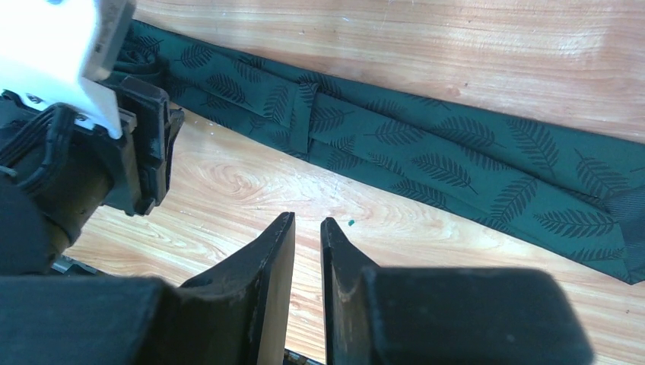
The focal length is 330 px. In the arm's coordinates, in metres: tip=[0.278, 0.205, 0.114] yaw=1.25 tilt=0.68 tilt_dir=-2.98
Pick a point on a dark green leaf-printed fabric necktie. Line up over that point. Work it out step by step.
Dark green leaf-printed fabric necktie: pixel (543, 180)
Spot straight below the gripper: (358, 170)
Offset right in the image ~ 0.113 m
Offset up in the image ~ 0.002 m
Image right, in the arm's axes = (cos(yaw), sin(yaw)) = (cos(1.25), sin(1.25)) = (0.315, 0.949)
Image up, in the arm's axes = (-sin(yaw), cos(yaw)) = (-0.949, 0.315)
Move = offset right * image right + offset up * image up = 0.113 * (0.315, 0.949) + 0.002 * (-0.949, 0.315) = (0.034, 0.108) m
Goal = tip + move = (0.278, 0.205) + (0.034, 0.108) = (0.312, 0.313) m
Distance to move = sqrt(0.034**2 + 0.108**2) = 0.113 m
Lined up before the move (within 0.02 m)? 0.113 >= 0.02, so no
